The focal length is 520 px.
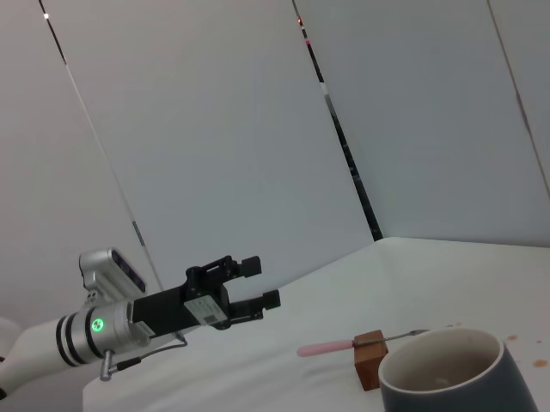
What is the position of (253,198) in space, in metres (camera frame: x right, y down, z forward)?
(-0.047, -0.015, 0.906)

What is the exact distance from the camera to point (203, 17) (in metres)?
0.860

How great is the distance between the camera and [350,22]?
2.726ft

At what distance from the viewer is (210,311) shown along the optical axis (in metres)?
0.524

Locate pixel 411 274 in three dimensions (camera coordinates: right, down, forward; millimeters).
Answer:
(188, 97, 752)

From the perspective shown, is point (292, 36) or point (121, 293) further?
point (292, 36)

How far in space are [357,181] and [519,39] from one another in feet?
1.427

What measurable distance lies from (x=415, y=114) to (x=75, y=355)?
0.565 meters

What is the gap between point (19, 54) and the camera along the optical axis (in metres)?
0.769

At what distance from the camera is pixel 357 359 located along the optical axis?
0.485 meters

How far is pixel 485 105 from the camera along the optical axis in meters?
0.671

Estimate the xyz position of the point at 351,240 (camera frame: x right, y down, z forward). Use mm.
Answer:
(133, 63, 981)

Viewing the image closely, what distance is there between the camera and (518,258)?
670 mm

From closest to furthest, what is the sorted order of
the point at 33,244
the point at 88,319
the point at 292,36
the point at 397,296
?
the point at 88,319, the point at 397,296, the point at 33,244, the point at 292,36

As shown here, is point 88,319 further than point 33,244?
No

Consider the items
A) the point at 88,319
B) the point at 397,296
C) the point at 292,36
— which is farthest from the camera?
the point at 292,36

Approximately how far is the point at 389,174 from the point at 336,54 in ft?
0.744

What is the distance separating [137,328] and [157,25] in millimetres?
513

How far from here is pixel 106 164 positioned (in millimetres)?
816

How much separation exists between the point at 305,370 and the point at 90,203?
0.442 m

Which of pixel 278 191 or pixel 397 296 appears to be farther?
pixel 278 191

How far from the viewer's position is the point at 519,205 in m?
0.692

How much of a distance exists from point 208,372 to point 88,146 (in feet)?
1.290
